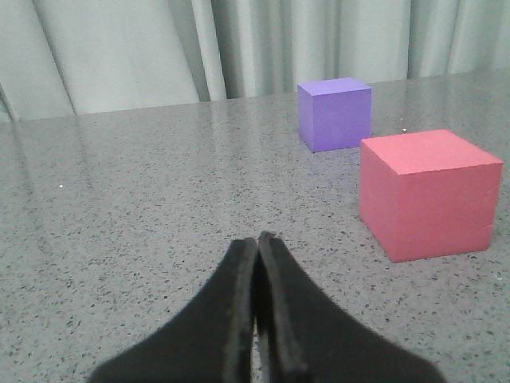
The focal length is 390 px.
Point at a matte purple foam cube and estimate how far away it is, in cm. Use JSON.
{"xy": [335, 114], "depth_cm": 38.7}
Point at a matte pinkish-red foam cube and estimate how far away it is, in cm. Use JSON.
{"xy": [429, 194], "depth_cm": 21.8}
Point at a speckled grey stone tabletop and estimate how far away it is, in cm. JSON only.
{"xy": [144, 200], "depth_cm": 33.6}
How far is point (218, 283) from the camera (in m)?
0.089
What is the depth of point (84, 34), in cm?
58.4
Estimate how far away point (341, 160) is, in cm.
37.8
